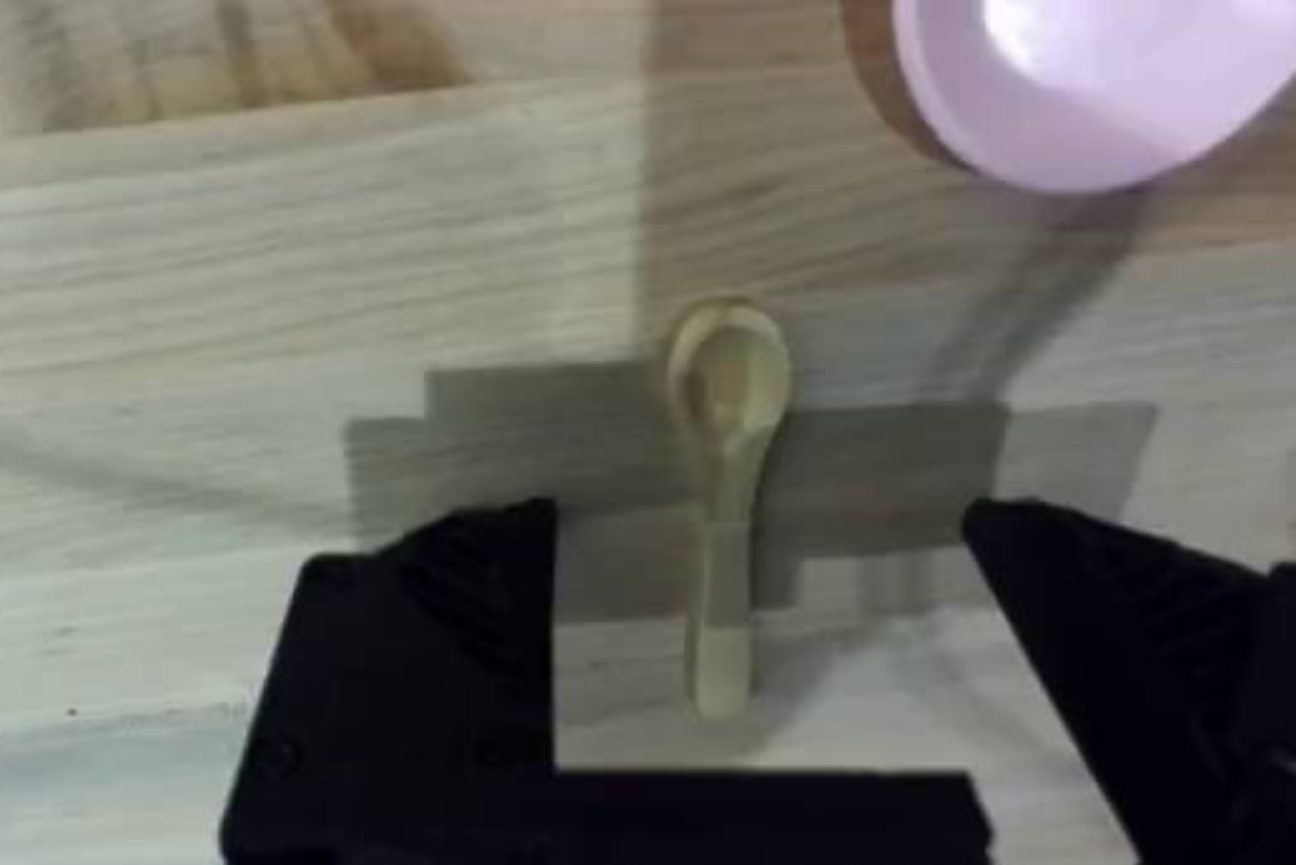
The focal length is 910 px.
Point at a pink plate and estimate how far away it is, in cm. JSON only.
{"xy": [1079, 91], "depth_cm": 16.3}
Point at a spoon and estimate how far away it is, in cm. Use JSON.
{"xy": [728, 372], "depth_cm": 19.1}
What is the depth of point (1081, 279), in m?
0.188
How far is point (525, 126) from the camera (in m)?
0.166
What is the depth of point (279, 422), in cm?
19.2
